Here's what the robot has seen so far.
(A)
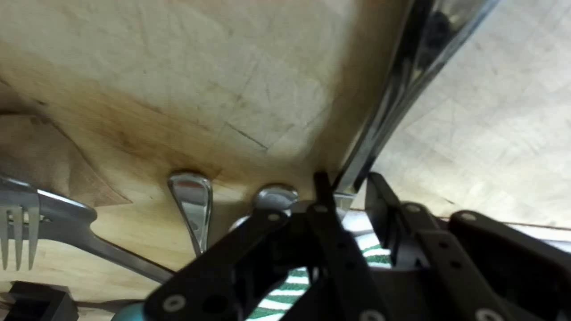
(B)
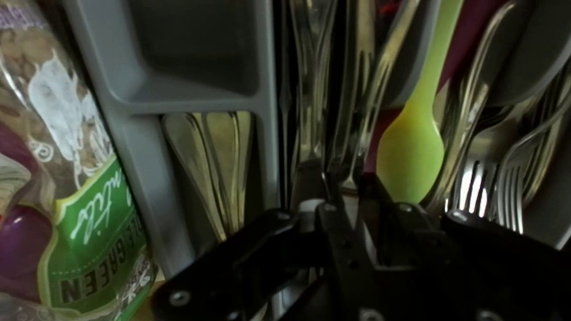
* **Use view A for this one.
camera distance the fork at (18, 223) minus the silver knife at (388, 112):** 54 millimetres.
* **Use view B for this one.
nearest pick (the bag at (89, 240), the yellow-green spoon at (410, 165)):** The bag.
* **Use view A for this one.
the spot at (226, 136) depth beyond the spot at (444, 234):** 42 millimetres.
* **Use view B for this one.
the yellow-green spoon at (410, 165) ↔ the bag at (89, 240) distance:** 158 millimetres.
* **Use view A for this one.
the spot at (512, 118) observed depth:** 136 millimetres.
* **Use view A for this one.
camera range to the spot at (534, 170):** 165 millimetres.
